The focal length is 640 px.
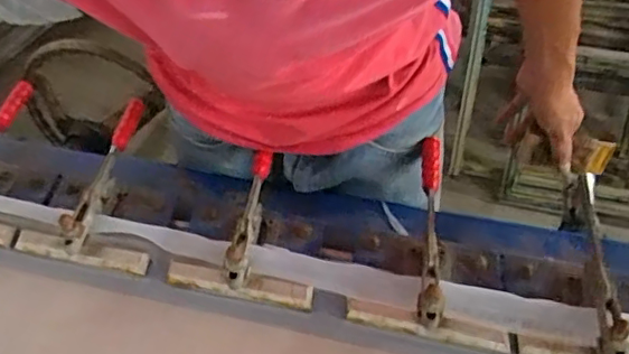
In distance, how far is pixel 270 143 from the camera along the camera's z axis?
68.8cm

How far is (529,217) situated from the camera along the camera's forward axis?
1541 millimetres

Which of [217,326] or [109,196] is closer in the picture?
[217,326]

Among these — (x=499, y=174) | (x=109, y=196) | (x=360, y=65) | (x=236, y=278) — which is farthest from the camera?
(x=499, y=174)

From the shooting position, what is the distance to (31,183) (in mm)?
754

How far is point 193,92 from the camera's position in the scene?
638 millimetres

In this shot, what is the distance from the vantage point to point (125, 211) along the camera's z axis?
716 millimetres

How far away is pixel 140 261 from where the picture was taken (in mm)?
646

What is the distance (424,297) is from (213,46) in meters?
0.287

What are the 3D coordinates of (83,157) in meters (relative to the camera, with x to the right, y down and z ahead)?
(-0.291, -0.025, 0.804)

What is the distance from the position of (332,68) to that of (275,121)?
14.3 centimetres

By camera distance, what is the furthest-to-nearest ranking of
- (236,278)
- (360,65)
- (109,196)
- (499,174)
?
(499,174)
(109,196)
(236,278)
(360,65)

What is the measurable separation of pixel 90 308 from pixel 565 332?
439 mm

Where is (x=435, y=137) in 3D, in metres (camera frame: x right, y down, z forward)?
(0.131, -0.043, 0.691)

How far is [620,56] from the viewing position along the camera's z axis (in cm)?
137.4

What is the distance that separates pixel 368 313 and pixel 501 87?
3.882 ft

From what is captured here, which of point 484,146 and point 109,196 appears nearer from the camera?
point 109,196

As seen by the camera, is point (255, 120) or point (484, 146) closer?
point (255, 120)

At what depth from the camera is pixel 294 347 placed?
0.579m

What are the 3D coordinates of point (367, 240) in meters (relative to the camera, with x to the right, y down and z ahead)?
(0.057, 0.067, 0.682)

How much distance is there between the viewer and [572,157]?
2.402 feet

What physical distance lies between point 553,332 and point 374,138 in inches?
9.86

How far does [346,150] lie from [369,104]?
7.0 centimetres
